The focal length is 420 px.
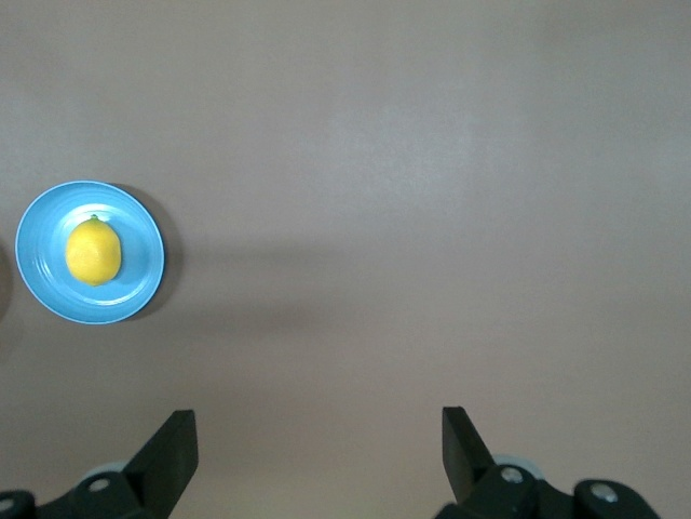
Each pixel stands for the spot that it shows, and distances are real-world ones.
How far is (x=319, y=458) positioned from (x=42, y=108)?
0.634 m

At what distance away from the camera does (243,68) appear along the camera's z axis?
0.557 m

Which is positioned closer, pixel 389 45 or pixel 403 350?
pixel 389 45

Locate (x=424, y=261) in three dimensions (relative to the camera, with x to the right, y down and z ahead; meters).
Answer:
(0.110, 0.000, 0.602)

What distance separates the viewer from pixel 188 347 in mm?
611

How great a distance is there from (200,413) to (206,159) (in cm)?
37.4

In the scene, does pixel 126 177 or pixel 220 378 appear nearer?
pixel 126 177

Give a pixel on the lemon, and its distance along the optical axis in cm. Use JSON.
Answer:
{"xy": [95, 251], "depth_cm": 52.6}

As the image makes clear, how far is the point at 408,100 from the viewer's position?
1.867 feet

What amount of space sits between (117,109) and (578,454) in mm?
851

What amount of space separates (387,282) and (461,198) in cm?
15.9

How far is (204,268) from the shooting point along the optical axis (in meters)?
0.595

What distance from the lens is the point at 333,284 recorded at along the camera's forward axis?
603 millimetres

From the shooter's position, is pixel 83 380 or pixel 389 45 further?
pixel 83 380

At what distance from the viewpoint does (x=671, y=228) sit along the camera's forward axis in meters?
0.605

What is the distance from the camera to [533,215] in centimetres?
59.7

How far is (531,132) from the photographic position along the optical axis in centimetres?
58.0

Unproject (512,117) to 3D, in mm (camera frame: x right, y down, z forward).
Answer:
(228, -199, 576)

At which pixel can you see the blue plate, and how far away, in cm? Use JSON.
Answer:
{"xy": [140, 261], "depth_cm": 58.3}
